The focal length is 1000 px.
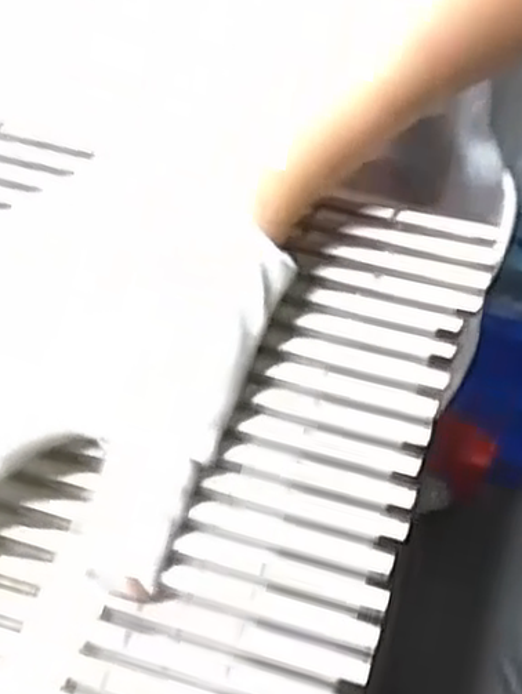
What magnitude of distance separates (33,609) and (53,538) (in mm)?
20

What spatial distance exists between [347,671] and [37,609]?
8.5 centimetres

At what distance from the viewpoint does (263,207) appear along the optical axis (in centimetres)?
28.1

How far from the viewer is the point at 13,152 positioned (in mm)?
359

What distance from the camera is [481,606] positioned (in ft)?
1.505

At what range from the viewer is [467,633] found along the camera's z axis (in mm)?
458

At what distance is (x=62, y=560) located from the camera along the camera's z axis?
28.2 cm

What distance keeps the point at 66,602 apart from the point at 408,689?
0.765ft

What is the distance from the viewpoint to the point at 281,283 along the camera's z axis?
0.953 feet

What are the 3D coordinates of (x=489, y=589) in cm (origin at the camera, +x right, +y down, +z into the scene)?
(10.5, 11.2, 45.9)

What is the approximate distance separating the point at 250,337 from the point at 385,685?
23.7 centimetres

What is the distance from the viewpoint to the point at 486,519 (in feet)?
1.527

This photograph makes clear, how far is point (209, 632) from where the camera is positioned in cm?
26.9

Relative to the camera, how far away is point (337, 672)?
0.263m

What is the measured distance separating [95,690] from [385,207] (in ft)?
0.589

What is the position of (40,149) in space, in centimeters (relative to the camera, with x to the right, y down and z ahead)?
(-7.9, -7.1, 36.0)

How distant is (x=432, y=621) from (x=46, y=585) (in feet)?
0.765

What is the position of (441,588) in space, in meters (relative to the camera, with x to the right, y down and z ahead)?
(0.083, 0.111, 0.458)
